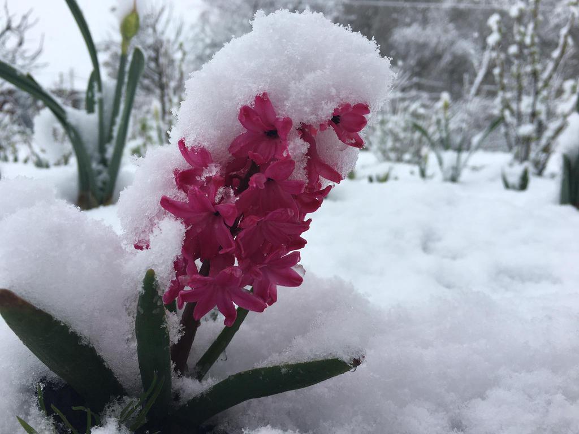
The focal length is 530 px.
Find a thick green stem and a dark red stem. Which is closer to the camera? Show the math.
Thick green stem: pixel (117, 96), depth ≈ 69.8 cm
Dark red stem: pixel (190, 307), depth ≈ 25.1 cm
Compare the depths: 25.1 < 69.8
Answer: dark red stem
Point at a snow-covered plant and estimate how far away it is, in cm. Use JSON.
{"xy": [453, 138], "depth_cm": 124.4}
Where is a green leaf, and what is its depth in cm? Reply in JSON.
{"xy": [260, 386], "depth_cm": 23.9}
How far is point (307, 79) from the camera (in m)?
0.23
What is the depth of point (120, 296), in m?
0.25
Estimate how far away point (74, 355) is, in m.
0.23
